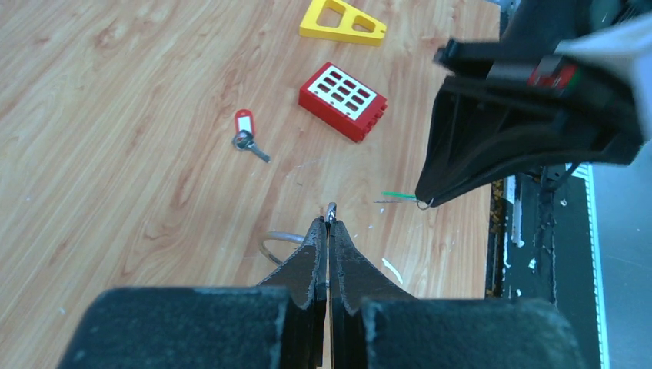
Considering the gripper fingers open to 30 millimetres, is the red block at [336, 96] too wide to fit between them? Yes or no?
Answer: yes
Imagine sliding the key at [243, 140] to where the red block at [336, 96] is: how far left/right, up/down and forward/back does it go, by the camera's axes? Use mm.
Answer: right by 113 millimetres, up by 58 millimetres, forward by 15 millimetres
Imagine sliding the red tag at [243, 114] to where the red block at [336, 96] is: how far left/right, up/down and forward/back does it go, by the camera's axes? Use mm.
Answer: right by 118 millimetres, up by 23 millimetres, back by 2 millimetres
